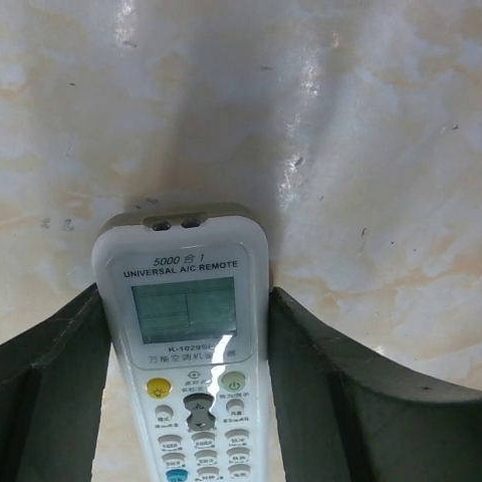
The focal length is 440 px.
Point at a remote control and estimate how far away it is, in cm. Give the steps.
Pixel: (186, 331)
Edge pixels: (112, 344), (265, 343)
Size in the image = sqrt((265 - 112)**2 + (344 - 343)**2) = 153 px
Actual size ~ 4.7 cm
Distance = focal length * actual size / size in the image = 440 * 4.7 / 153 = 13.5 cm
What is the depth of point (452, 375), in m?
0.178
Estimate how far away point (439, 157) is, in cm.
12.7
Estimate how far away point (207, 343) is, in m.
0.133
